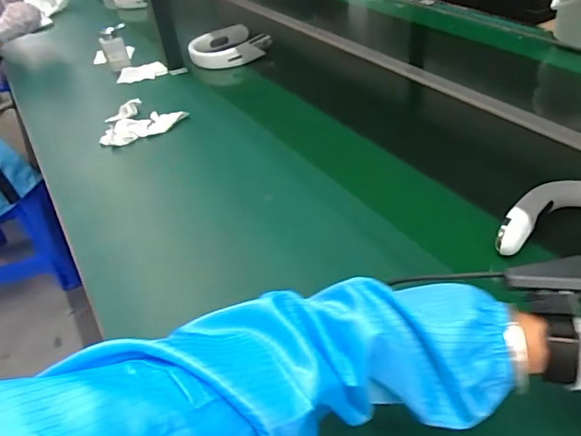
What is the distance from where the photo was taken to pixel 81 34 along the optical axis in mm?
1471

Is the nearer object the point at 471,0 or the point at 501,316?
the point at 501,316

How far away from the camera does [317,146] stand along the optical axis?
990 mm

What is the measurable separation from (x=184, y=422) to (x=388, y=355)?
15.4 cm

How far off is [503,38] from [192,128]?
38.65 inches

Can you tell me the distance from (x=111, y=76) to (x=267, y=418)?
1220 mm

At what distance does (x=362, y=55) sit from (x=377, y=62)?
55 mm

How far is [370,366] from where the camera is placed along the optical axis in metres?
0.365

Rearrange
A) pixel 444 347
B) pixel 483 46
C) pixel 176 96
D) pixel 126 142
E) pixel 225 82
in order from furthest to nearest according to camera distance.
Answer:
pixel 483 46
pixel 225 82
pixel 176 96
pixel 126 142
pixel 444 347

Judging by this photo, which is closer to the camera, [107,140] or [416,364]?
[416,364]

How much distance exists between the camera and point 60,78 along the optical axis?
1.357 metres

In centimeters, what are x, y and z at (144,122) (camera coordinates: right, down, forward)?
(-30.1, -20.0, 99.7)

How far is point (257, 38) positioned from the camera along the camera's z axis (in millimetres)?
1283

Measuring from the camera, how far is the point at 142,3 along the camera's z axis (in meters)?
1.896

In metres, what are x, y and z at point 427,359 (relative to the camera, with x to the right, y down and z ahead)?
(0.102, 0.104, 0.350)

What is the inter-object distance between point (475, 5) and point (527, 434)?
56.59 inches

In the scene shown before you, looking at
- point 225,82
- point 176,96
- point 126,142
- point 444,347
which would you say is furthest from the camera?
point 225,82

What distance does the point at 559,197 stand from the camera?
2.123 ft

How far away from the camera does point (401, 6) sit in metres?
1.685

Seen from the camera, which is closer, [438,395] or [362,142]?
[438,395]

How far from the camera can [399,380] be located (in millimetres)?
363

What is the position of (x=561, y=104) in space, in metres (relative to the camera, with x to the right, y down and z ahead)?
(0.815, -0.341, 1.329)

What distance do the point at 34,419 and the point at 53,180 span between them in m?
0.739
